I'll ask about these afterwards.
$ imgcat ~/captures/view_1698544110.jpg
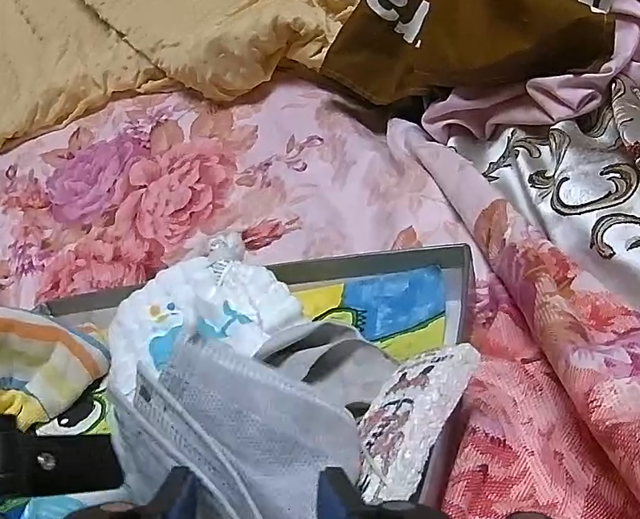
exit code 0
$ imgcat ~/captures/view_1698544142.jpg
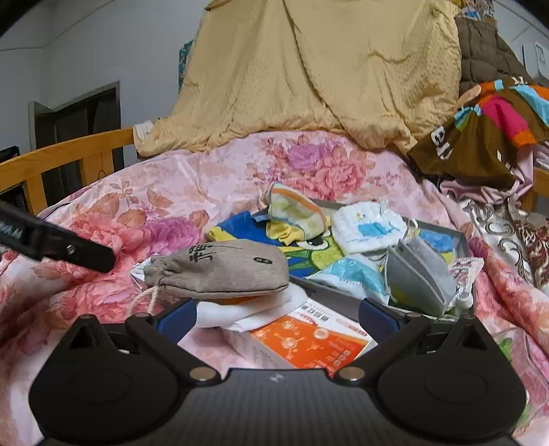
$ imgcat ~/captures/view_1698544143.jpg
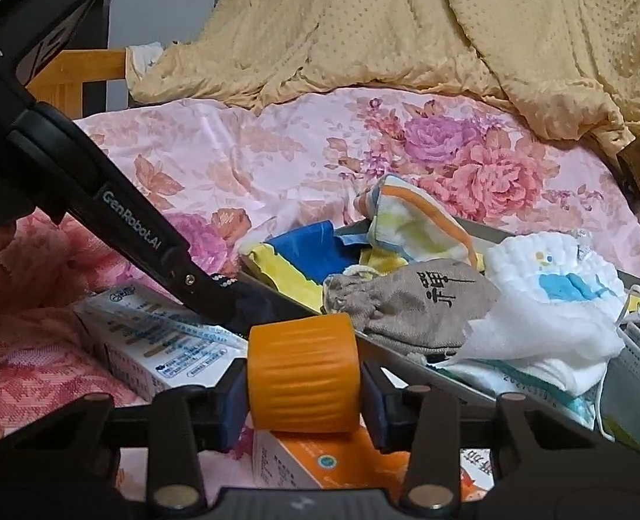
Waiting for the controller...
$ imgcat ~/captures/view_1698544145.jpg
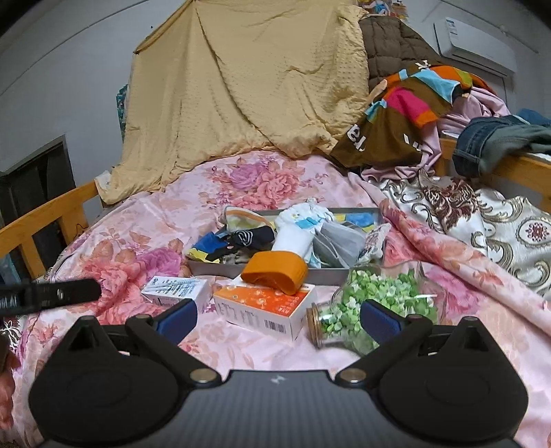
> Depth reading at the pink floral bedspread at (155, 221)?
25.1 in.
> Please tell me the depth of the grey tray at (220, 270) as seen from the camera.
17.3 in.
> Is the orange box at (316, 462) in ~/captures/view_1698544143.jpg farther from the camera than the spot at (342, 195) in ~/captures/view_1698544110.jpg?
No.
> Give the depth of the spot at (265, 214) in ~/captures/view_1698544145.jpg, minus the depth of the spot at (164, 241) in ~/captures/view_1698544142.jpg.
10.7 in.
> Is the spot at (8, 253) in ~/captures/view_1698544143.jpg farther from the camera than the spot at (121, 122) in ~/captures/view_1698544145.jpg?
No.
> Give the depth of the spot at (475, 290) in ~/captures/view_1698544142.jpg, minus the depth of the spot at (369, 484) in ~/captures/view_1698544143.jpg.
3.0 in.
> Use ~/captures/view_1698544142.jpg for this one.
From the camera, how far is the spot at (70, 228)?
10.7 in.
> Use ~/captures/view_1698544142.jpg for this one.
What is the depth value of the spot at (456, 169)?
18.7 in.
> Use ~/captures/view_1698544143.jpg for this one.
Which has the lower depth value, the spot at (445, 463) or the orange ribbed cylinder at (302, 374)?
The spot at (445, 463).
